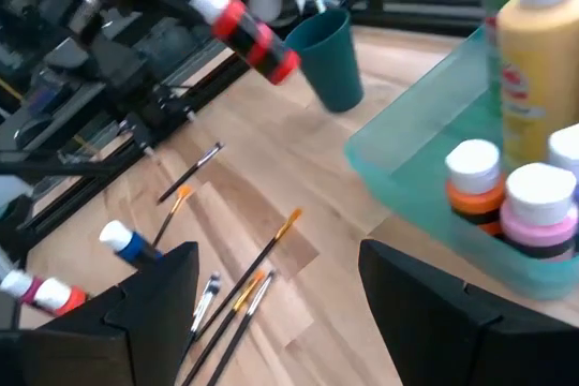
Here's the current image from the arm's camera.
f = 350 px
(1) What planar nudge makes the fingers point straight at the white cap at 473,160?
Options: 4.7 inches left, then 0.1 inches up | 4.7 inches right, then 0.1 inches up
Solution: 4.7 inches right, then 0.1 inches up
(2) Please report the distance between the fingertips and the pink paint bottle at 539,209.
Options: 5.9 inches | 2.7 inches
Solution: 5.9 inches
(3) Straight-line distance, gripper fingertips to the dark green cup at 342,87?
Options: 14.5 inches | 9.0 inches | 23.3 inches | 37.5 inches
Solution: 14.5 inches
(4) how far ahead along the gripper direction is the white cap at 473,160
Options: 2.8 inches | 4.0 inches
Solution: 4.0 inches
